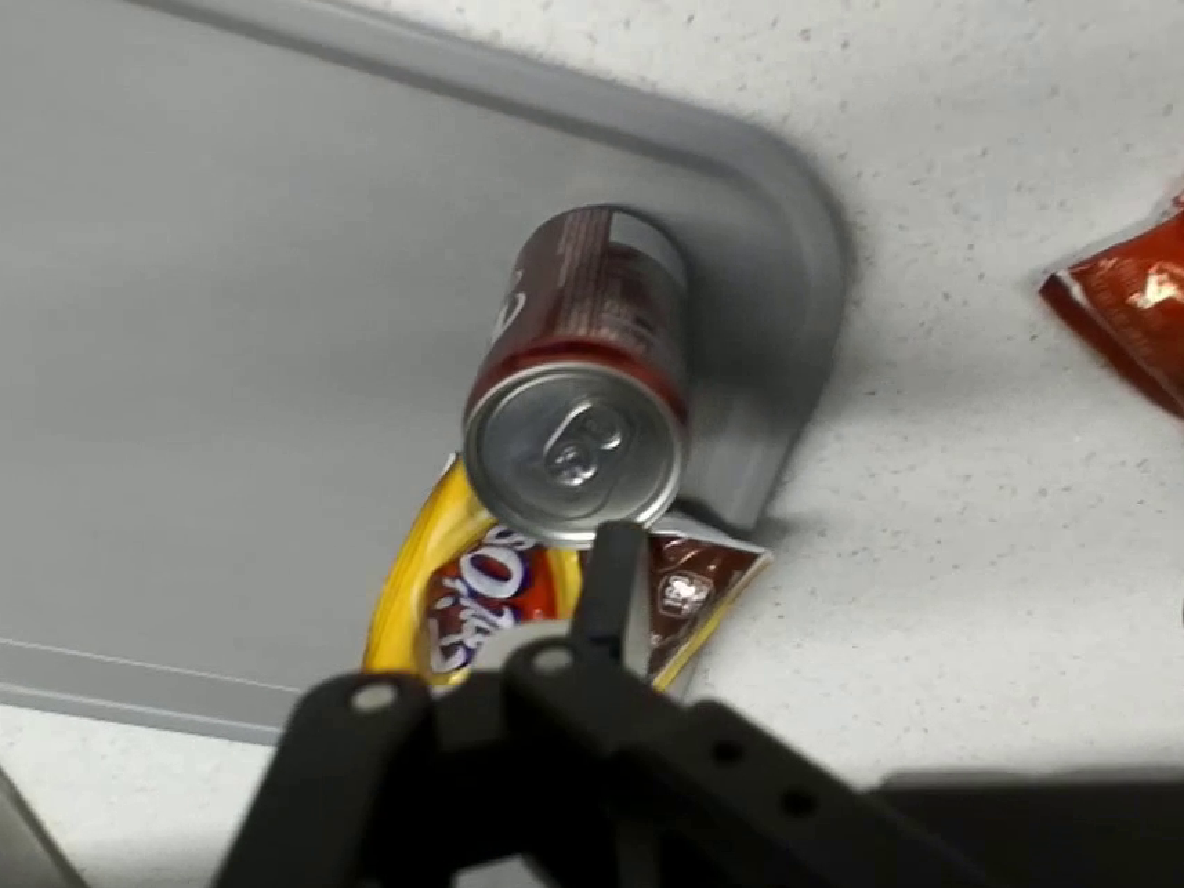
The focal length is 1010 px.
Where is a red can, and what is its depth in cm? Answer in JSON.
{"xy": [575, 423], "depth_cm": 24.4}
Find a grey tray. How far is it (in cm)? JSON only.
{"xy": [201, 185], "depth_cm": 31.5}
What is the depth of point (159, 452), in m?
0.370
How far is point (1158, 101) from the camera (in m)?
0.304
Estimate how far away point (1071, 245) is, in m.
0.330
